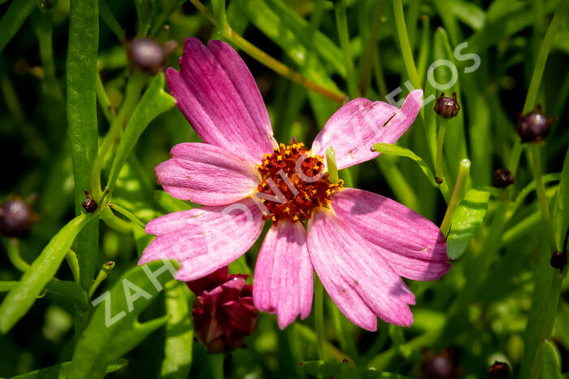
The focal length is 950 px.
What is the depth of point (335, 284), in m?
0.113
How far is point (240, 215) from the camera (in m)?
0.120
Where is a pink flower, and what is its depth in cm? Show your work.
Pixel: (288, 199)
Edge pixels: (168, 84), (412, 294)
Size in pixels = sqrt((412 - 168)**2 + (294 - 84)**2) = 322 px
Physical size ~ 4.0 cm
Distance = focal length * physical size / size in pixels = 950 * 4.0 / 322 = 11.8 cm
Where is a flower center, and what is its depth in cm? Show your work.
Pixel: (293, 184)
Edge pixels: (263, 219), (321, 156)
Size in pixels = sqrt((321 - 263)**2 + (219 - 156)**2) = 86 px
Physical size ~ 1.1 cm
Distance = focal length * physical size / size in pixels = 950 * 1.1 / 86 = 12.2 cm
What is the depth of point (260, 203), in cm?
12.3
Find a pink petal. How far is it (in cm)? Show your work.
Pixel: (221, 99)
Edge pixels: (184, 45), (262, 156)
Size in pixels = sqrt((262 - 184)**2 + (156 - 45)**2) = 136 px
Physical size ~ 1.7 cm
Distance = focal length * physical size / size in pixels = 950 * 1.7 / 136 = 11.9 cm
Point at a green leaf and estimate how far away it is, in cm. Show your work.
Pixel: (141, 123)
Edge pixels: (107, 187), (163, 74)
Size in pixels = sqrt((163 - 107)**2 + (187 - 74)**2) = 126 px
Physical size ~ 1.4 cm
Distance = focal length * physical size / size in pixels = 950 * 1.4 / 126 = 10.6 cm
